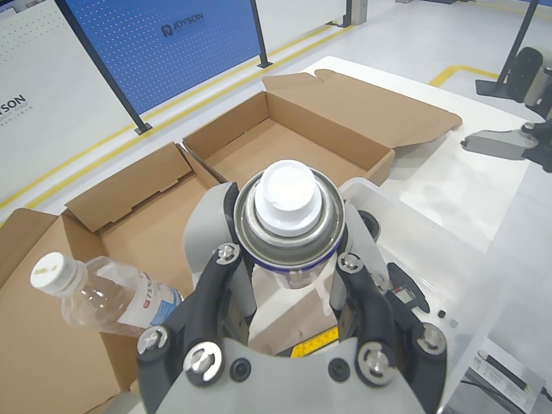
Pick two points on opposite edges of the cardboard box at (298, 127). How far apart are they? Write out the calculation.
Actual span ~ 48.4 cm
Endpoints: (198, 129), (455, 126)
Apparent span = sqrt((455 - 198)**2 + (129 - 126)**2) = 257 px
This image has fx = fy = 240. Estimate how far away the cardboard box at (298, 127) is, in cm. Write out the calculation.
Distance from the camera = focal length * actual span / apparent span = 240 * 48.4 / 257 = 45.2 cm
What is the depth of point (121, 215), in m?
0.413
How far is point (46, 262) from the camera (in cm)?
17.0
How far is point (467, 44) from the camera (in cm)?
229.8
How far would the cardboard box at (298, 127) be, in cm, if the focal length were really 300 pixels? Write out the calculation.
Distance from the camera = focal length * actual span / apparent span = 300 * 48.4 / 257 = 56.5 cm
